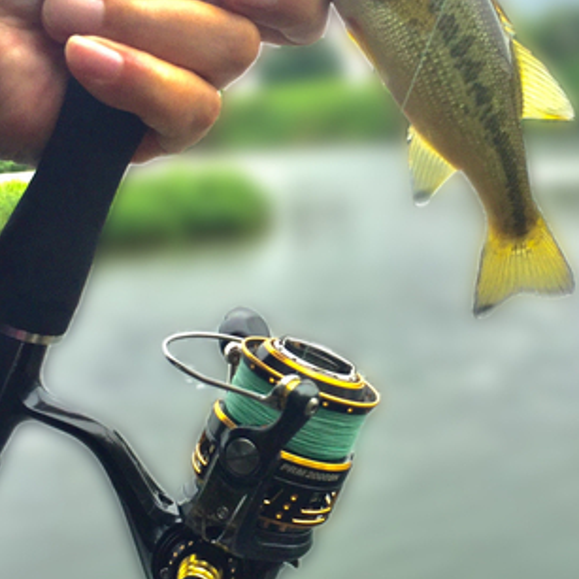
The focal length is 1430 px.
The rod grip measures 2.6 centimeters across.
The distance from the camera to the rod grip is 42.9 centimeters.
